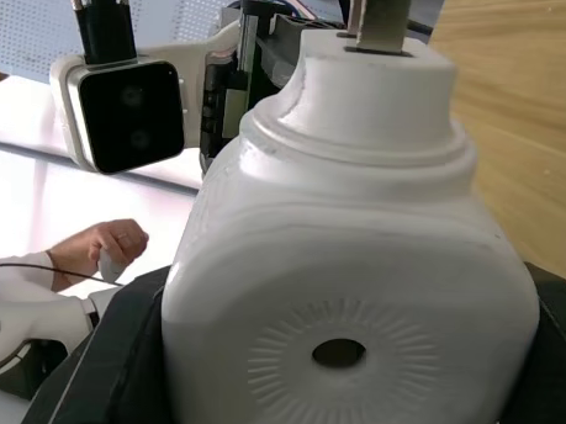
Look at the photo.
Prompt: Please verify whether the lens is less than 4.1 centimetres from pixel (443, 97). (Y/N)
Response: N.

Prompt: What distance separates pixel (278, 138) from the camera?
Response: Approximately 7.0 centimetres.

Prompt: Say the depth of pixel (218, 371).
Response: Approximately 7.3 centimetres.

